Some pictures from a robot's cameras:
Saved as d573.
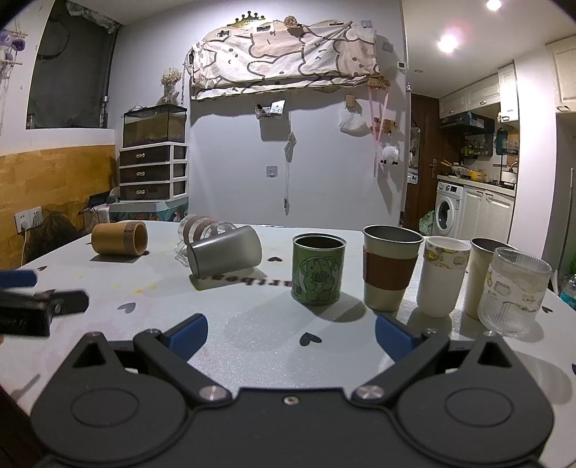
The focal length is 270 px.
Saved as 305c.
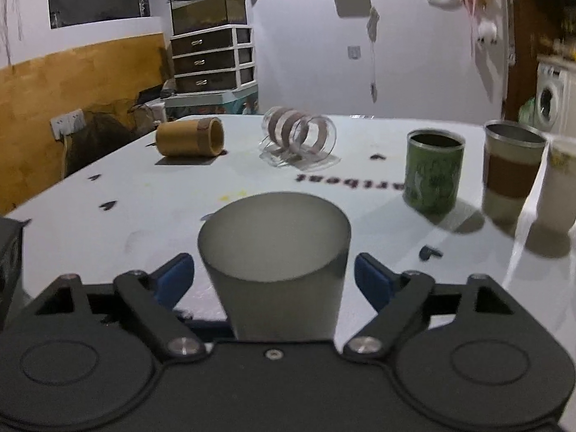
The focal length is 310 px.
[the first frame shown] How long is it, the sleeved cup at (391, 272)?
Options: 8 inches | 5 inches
5 inches
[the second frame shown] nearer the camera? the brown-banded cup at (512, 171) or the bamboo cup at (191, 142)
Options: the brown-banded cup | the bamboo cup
the brown-banded cup
